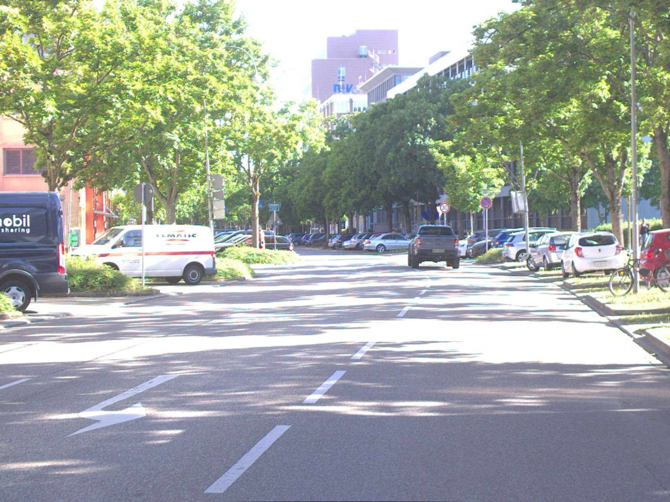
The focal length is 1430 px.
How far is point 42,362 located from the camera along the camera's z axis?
59.8ft

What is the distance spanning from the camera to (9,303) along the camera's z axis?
27.6 m

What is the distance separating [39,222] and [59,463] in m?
20.0

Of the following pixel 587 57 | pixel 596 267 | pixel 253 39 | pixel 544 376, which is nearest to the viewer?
pixel 544 376

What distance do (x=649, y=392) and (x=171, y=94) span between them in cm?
2348

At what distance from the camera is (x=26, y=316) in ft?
90.1

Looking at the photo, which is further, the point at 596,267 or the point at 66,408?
the point at 596,267

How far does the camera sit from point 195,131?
165 feet

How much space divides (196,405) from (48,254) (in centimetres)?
1705

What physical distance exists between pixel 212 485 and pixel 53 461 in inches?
66.7

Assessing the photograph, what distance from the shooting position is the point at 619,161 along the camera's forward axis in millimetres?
51151

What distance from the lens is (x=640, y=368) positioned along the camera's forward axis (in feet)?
53.4

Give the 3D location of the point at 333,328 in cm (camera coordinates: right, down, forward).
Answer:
(-2, 125, 2325)

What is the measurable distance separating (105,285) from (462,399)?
25990 mm

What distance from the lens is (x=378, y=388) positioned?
14.1 metres

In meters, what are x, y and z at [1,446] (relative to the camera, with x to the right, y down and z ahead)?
(-2.48, 1.44, 10.68)

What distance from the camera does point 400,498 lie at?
825cm

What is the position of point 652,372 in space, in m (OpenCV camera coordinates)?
(3.48, 1.33, 15.74)

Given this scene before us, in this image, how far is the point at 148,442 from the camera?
1059 cm

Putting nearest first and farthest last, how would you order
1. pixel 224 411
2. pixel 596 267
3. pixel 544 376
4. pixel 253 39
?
pixel 224 411, pixel 544 376, pixel 596 267, pixel 253 39

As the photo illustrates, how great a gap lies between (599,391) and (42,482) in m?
6.69

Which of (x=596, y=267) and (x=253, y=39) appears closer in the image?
(x=596, y=267)
